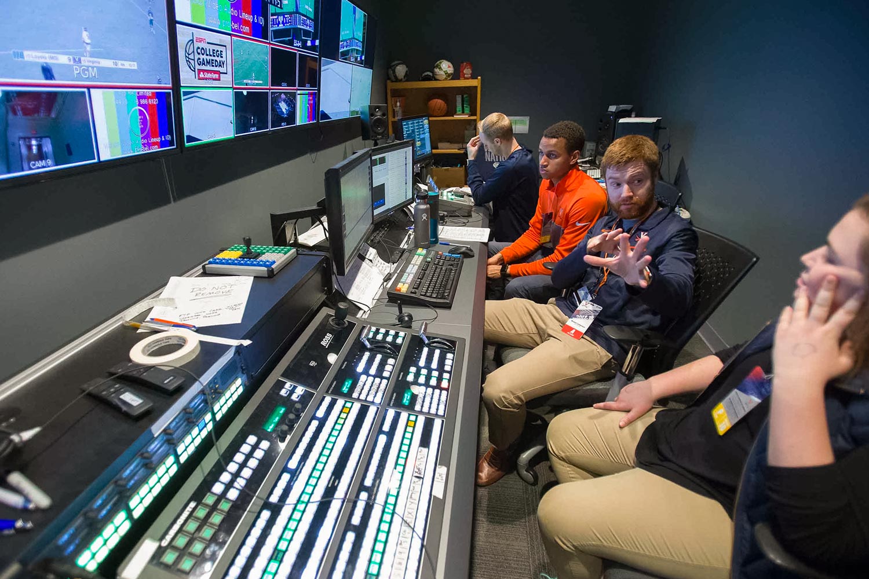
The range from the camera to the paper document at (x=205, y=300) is 99.1 cm.
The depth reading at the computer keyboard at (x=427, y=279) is 150.0 cm.
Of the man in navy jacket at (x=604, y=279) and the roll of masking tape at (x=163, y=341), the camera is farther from the man in navy jacket.
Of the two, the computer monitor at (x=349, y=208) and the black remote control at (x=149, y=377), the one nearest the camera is the black remote control.
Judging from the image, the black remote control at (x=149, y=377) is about 11.8 cm long.
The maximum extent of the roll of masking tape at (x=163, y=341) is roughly 11.9 cm.
